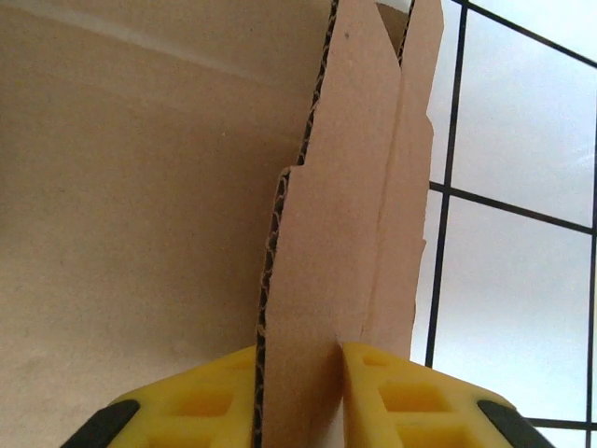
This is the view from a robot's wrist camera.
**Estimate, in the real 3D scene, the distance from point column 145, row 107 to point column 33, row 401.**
Roughly 0.103 m.

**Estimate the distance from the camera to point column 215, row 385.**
Roughly 0.071 m.

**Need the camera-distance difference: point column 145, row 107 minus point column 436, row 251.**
Roughly -0.034 m.

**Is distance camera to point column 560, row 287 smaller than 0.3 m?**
Yes.

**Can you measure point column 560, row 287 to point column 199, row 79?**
Roughly 0.199 m.

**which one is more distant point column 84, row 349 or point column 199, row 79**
Point column 199, row 79.

